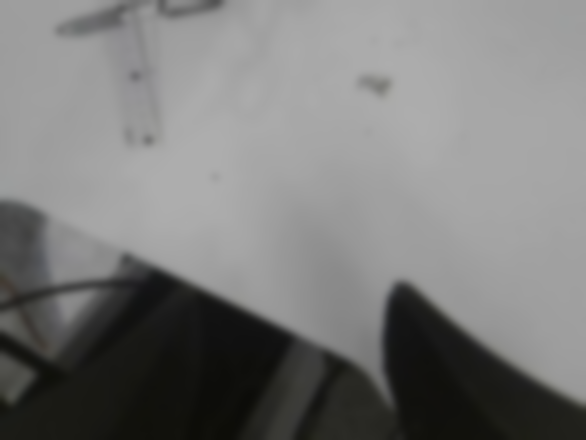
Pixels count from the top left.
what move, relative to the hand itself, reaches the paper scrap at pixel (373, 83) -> right: 67 millimetres / up: 15 millimetres / forward: 240 millimetres
